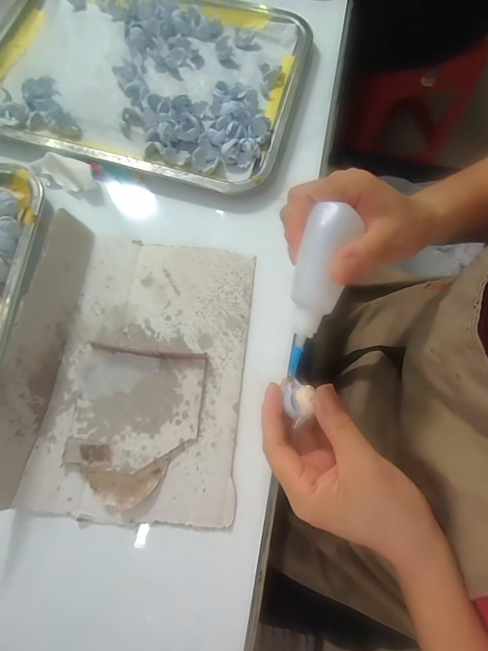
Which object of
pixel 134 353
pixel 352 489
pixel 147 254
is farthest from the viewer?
pixel 147 254

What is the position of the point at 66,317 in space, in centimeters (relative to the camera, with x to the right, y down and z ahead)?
(-15.4, -0.7, 31.1)

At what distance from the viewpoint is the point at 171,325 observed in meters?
0.321

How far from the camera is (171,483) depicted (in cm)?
28.4

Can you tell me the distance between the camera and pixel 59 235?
0.972ft

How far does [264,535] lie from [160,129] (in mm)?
384

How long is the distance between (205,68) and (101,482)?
43.7 centimetres

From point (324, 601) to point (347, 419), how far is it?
0.238m

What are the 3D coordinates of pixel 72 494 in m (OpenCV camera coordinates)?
(-0.131, 0.128, 0.282)

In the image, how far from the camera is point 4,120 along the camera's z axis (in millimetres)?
370

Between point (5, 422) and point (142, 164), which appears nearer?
point (5, 422)

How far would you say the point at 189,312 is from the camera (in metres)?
0.323

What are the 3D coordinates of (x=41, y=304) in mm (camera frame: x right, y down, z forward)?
(-161, -18, 285)

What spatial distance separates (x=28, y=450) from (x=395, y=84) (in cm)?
112.7

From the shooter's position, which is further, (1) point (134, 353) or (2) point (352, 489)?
(1) point (134, 353)

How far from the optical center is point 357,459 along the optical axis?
22.8 cm

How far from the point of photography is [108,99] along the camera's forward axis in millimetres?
383

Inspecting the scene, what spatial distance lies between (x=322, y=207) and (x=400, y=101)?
1.039 meters

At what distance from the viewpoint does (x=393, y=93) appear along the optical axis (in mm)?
960

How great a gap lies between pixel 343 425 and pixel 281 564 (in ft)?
0.741

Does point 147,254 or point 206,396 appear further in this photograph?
point 147,254

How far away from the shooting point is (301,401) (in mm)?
250

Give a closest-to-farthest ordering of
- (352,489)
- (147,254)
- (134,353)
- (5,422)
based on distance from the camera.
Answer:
1. (352,489)
2. (5,422)
3. (134,353)
4. (147,254)
